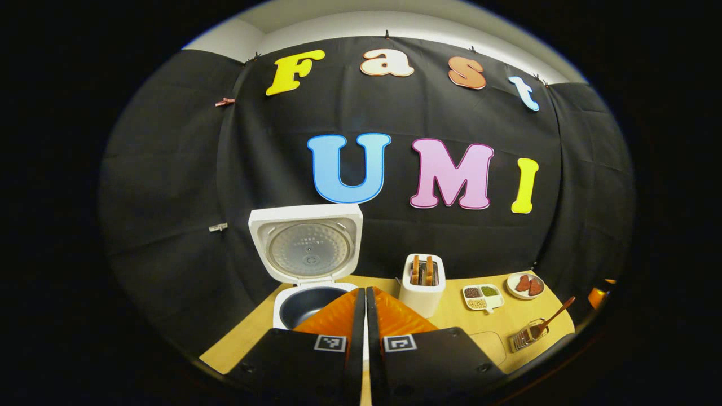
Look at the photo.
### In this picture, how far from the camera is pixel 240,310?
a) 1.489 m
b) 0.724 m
b

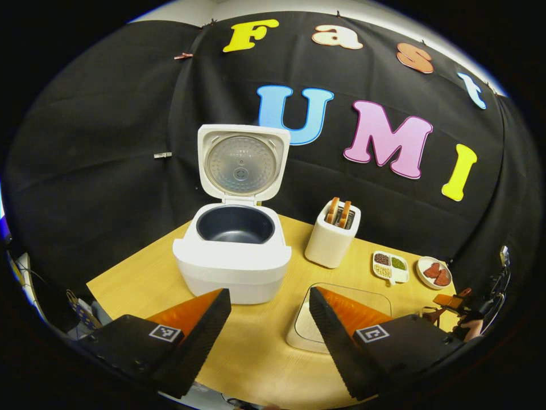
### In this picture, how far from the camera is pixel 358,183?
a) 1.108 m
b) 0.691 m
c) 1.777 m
b

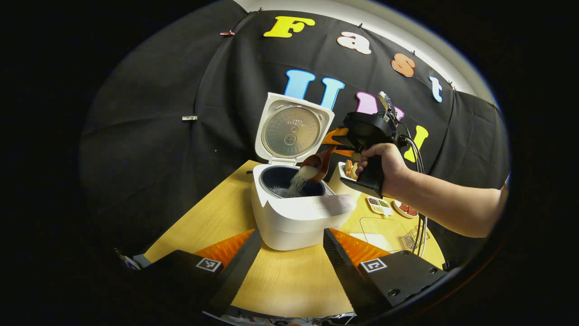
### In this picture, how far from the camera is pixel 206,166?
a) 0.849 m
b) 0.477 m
a

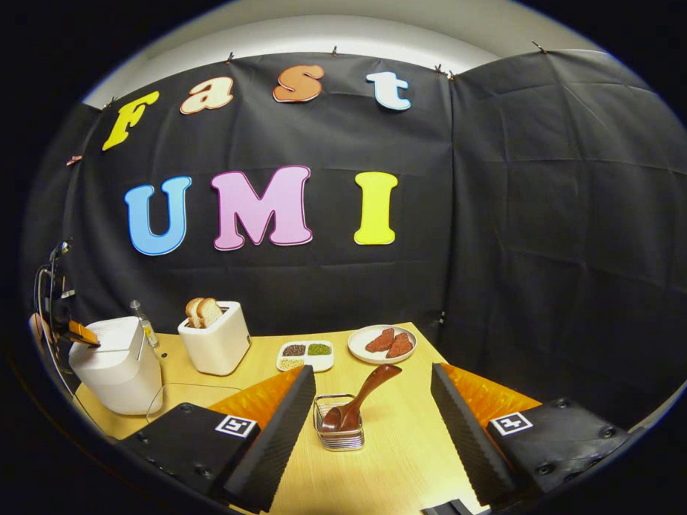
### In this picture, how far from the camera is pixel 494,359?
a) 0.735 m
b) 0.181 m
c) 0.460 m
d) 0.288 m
a

